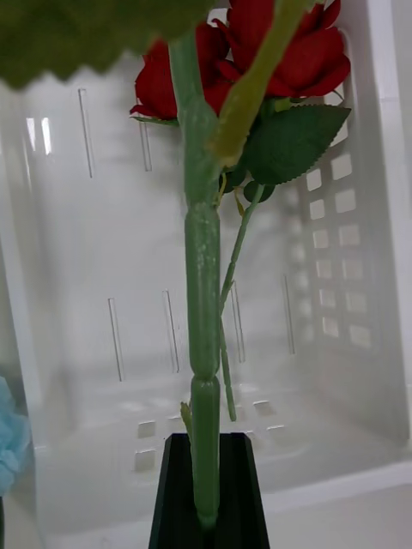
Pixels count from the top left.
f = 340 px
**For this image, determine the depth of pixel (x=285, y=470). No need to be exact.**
About 8 inches

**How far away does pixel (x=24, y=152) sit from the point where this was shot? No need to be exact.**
About 11 inches

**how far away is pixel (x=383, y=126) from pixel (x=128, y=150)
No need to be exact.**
About 8 inches

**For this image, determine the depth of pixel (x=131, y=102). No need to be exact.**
About 11 inches

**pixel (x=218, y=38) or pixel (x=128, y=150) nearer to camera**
Pixel (x=218, y=38)

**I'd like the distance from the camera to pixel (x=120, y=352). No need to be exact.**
About 11 inches

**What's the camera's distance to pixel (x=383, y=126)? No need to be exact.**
About 8 inches

